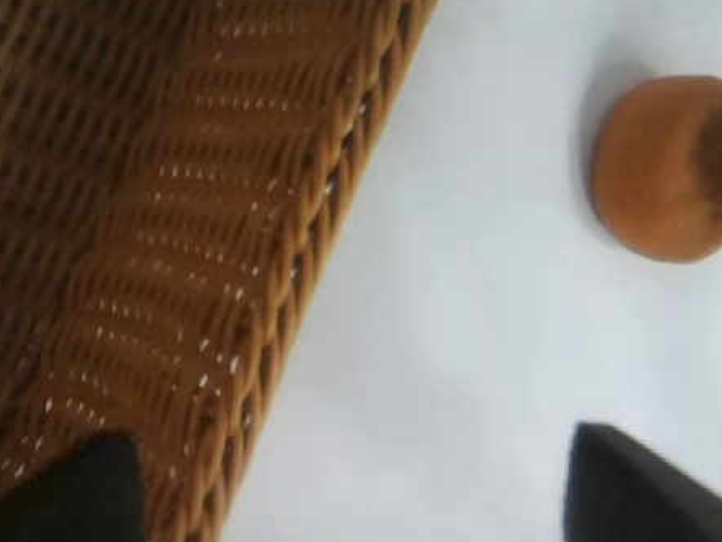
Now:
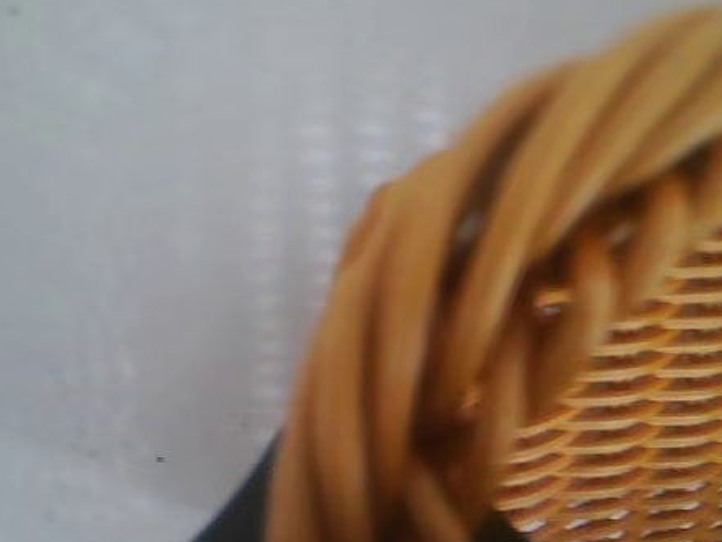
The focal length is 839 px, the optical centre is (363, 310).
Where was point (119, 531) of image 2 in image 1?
out of view
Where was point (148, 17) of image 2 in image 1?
out of view
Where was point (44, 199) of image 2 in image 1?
out of view
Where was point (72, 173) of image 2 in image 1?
out of view
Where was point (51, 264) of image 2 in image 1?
out of view
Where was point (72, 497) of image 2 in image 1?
out of view
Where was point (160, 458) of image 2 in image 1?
out of view
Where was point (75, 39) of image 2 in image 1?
out of view
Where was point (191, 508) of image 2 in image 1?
out of view
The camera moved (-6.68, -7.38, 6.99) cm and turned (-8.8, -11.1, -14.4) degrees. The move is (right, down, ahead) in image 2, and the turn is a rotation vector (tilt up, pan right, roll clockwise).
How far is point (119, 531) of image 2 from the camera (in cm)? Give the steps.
In image 1: out of view, so can't triangulate
Depth by eye: about 18.9 cm
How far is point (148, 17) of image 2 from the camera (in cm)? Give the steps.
In image 1: out of view, so can't triangulate
Depth by eye: about 15.3 cm
